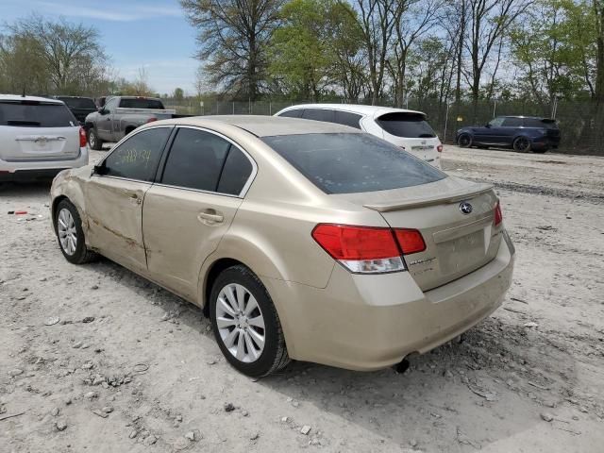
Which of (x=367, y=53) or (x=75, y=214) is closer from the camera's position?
(x=75, y=214)

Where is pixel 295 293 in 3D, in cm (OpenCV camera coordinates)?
(-3, 37, 271)

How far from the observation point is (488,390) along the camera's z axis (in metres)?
3.09

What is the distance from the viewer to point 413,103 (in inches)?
1139

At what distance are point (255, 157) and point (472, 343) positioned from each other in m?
2.08

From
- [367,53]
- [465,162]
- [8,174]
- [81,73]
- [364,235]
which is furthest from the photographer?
[81,73]

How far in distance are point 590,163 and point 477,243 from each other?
693 inches

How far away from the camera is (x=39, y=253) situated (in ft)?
18.5

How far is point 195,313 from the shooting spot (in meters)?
4.12

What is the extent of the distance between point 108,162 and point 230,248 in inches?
86.1

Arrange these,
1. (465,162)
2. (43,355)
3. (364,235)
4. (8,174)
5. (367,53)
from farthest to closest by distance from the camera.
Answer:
(367,53), (465,162), (8,174), (43,355), (364,235)

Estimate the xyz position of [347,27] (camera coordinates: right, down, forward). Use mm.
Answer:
(3361, -14587, 36344)

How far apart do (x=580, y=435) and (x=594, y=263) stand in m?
3.41

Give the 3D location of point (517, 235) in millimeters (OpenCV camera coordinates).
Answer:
(2931, 122, 6727)

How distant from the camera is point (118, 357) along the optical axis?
3.42m

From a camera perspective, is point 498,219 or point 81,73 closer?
point 498,219

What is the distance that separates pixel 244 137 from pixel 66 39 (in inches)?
2027

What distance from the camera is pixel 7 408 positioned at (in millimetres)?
2844

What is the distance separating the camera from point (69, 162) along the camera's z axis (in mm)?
8750

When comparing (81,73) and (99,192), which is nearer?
(99,192)

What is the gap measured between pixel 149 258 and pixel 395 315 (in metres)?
2.17

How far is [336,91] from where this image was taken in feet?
131

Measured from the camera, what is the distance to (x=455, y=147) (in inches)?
947
